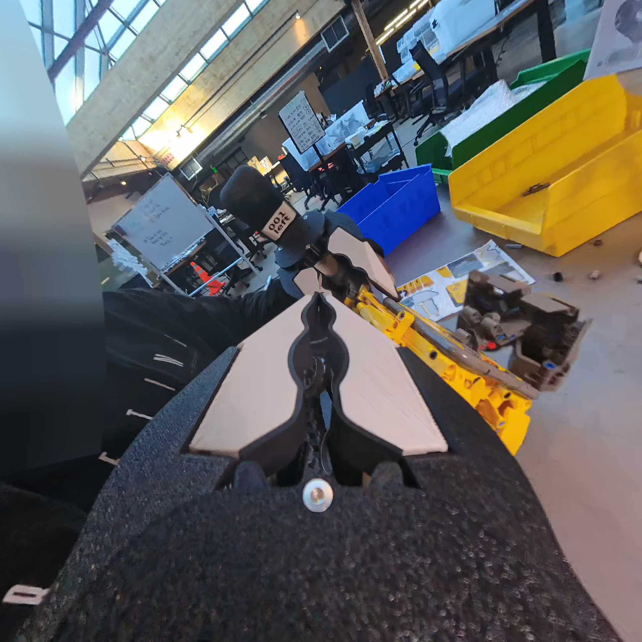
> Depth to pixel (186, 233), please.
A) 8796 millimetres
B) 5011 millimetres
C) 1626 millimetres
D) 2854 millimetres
D) 2854 millimetres
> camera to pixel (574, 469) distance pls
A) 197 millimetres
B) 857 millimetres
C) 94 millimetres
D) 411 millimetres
A) 197 millimetres
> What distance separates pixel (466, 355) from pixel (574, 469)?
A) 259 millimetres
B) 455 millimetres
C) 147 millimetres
C) 147 millimetres
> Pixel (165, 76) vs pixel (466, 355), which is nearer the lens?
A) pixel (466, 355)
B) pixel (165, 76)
A) pixel (466, 355)
